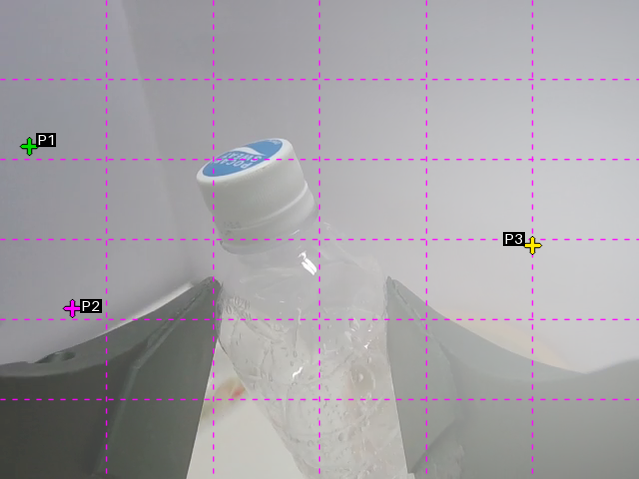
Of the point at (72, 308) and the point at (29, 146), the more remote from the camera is the point at (72, 308).
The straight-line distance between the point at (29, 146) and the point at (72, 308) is 13.2 inches.
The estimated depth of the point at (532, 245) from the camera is 16.7 inches.
